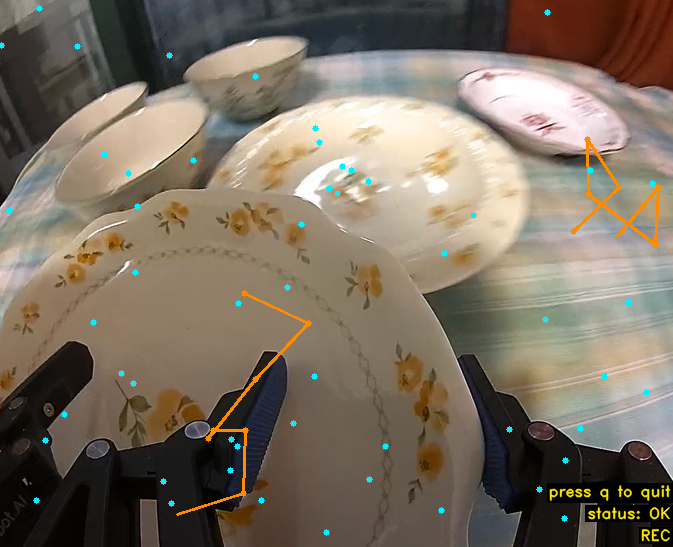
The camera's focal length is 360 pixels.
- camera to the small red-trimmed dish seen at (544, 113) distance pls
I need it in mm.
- Around 299 millimeters.
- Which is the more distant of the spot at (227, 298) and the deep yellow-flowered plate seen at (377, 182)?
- The deep yellow-flowered plate seen at (377, 182).
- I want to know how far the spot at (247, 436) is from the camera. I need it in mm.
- Around 76 millimeters.
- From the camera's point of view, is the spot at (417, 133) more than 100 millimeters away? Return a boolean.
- True
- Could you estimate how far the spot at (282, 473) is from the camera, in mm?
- Around 103 millimeters.
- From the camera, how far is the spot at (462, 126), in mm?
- Around 237 millimeters.
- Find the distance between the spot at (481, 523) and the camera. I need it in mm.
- Around 114 millimeters.
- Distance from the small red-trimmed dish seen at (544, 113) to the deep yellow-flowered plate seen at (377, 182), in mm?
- Around 222 millimeters.
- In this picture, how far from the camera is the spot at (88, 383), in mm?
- Around 124 millimeters.
